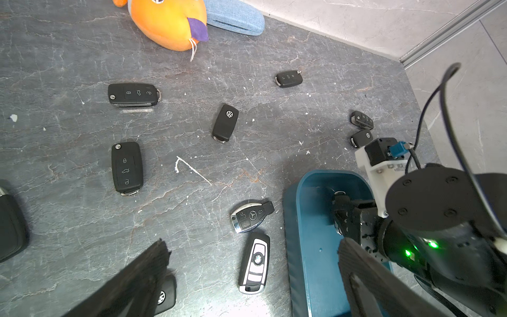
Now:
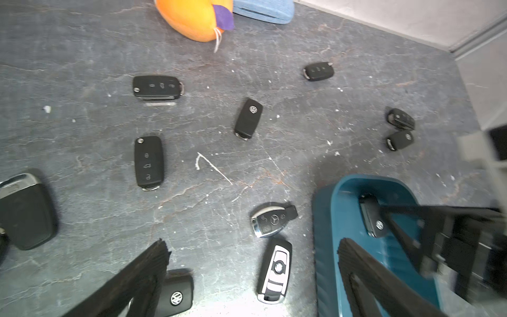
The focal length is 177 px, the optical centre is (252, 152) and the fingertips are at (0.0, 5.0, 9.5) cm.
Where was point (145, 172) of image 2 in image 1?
[124, 177]
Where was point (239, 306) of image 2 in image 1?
[222, 299]
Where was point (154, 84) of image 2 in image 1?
[130, 91]
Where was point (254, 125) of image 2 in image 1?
[231, 129]
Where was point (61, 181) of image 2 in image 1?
[32, 190]
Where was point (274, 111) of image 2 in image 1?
[249, 115]
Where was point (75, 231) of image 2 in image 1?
[49, 241]
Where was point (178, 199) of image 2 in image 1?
[158, 202]
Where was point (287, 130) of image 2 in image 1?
[262, 132]
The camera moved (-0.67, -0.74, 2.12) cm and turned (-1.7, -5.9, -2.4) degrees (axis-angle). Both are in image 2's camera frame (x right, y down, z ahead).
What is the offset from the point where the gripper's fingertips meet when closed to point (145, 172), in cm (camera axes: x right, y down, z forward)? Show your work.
Same point in image 1: (124, 177)
Lens distortion: small
Without the rotation = (124, 177) rotated by (1.7, 5.9, 2.4) degrees = (150, 166)
Parallax in y = 166 - 172 = -6 px, too small to triangulate
Depth by eye ~ 23.3 cm
Right of the camera = (x - centre x) * depth / focal length = (145 - 252) * 23.3 / 177 = -14.1 cm
Down from the camera = (y - centre y) * depth / focal length = (172 - 152) * 23.3 / 177 = 2.6 cm
Offset = (right, down, depth) - fingertips = (-14.1, 2.6, 23.3) - (0.0, 5.0, 9.5) = (-14.1, -2.4, 13.8) cm
Between the fingers? no
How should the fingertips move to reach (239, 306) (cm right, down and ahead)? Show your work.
Same point in image 1: (222, 299)
Lens distortion: small
Without the rotation = (222, 299) rotated by (1.7, 5.9, 2.4) degrees = (235, 288)
Parallax in y = 288 - 306 = -18 px
Pixels from centre = 288 - 152 = 136 px
Depth = (focal length * move down - pixels from centre * move ahead) / parallax = (177 * (-0.74) - 136 * 2.12) / (-18) = (-130.98 - 288.32) / (-18) = -419.3 / (-18) = 23.3 cm
Right of the camera ~ -1.8 cm
Down from the camera ~ 19.0 cm
Offset = (right, down, depth) - fingertips = (-1.8, 19.0, 23.3) - (0.0, 5.0, 9.5) = (-1.8, 14.0, 13.8) cm
Between the fingers? no
